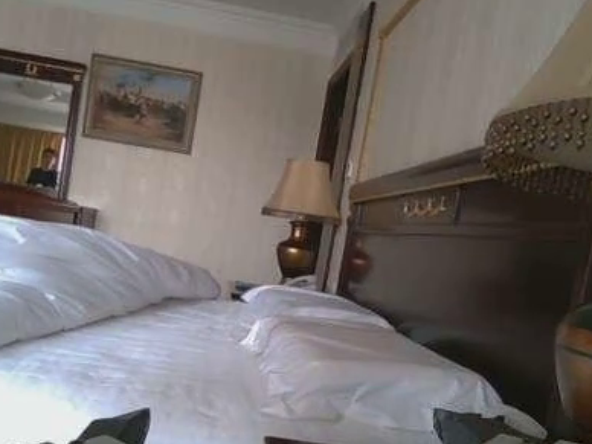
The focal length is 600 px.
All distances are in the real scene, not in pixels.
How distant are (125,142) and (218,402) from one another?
12.082 feet

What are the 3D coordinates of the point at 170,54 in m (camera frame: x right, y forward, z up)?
(-0.928, 4.480, 1.221)

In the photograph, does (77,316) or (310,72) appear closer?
(77,316)

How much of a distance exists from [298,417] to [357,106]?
2639 mm

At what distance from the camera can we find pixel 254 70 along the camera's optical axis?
4.564 m

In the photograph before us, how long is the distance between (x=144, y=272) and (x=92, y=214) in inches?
105.35

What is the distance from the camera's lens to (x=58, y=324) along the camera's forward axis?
4.521ft

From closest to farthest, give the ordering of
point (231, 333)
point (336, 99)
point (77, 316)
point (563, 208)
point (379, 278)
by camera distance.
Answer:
1. point (563, 208)
2. point (77, 316)
3. point (231, 333)
4. point (379, 278)
5. point (336, 99)

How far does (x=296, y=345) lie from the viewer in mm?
1248

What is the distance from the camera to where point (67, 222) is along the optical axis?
392.6 centimetres

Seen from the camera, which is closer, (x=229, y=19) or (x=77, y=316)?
(x=77, y=316)

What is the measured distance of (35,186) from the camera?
4306 mm

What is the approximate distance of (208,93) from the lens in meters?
4.515

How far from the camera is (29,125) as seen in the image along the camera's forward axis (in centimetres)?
430.0

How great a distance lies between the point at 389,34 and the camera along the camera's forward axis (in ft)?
9.855

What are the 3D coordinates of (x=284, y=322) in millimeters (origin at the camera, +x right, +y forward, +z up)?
(-31, 1526, -261)

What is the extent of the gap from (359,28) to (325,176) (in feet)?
3.200

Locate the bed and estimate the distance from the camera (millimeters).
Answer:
(135,373), 1141 millimeters
